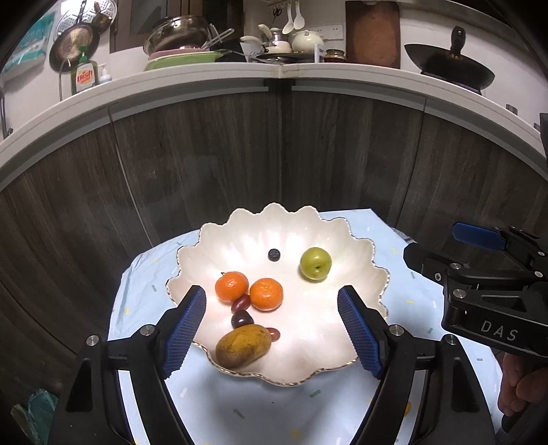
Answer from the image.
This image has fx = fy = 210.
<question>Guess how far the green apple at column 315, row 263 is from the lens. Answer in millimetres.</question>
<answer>~291 mm</answer>
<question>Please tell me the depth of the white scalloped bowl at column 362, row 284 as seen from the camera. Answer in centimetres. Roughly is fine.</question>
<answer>~27 cm</answer>
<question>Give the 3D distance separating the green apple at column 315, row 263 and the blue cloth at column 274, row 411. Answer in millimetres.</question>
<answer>~204 mm</answer>
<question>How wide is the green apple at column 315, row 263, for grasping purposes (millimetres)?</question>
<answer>~46 mm</answer>
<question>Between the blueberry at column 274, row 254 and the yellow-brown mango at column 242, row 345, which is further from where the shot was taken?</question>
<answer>the blueberry</answer>
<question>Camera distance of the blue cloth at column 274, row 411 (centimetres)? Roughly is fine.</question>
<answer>~17 cm</answer>
